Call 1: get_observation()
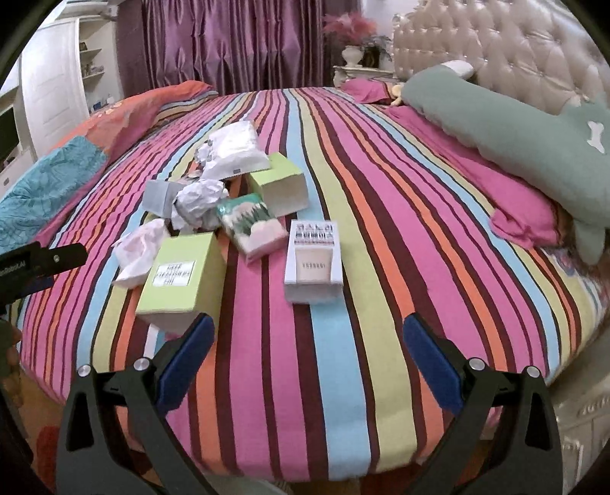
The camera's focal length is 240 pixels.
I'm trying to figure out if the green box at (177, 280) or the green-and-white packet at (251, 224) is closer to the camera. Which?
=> green box
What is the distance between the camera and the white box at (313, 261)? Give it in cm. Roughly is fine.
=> 20
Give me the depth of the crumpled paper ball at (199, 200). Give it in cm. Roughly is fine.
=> 22
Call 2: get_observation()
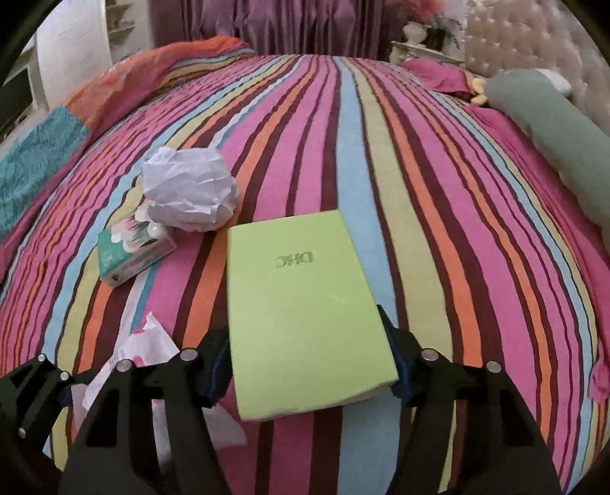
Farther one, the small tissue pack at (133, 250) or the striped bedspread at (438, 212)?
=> striped bedspread
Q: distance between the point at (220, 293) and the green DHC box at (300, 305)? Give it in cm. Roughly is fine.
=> 8
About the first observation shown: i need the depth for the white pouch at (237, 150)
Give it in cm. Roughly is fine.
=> 26
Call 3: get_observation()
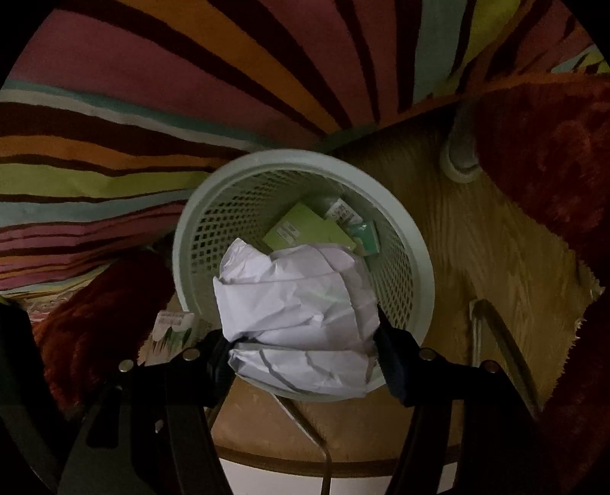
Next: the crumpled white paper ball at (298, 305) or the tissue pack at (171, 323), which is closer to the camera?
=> crumpled white paper ball
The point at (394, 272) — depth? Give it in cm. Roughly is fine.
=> 25
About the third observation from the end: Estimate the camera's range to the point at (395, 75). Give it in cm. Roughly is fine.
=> 120
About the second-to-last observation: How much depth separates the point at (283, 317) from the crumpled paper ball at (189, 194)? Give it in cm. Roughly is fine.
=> 5
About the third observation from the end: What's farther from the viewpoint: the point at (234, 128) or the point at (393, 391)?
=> point at (234, 128)
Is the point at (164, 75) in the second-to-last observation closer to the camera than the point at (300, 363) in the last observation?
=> no
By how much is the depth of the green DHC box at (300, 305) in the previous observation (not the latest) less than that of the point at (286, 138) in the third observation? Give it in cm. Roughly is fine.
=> 10
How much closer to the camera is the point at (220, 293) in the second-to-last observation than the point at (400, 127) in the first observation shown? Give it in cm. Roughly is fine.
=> 43
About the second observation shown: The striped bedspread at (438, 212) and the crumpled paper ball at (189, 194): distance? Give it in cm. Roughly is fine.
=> 20
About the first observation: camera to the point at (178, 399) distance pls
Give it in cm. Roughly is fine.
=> 6
